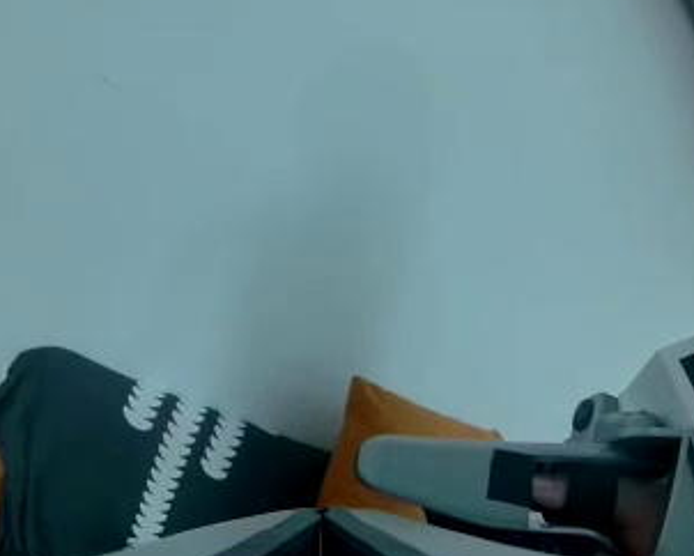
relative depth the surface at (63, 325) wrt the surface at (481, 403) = -33.0 centimetres.
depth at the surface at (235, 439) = 47.3 centimetres.
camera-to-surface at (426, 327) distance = 64.5 centimetres.
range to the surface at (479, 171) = 65.4 centimetres.
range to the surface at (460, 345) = 68.6 centimetres.
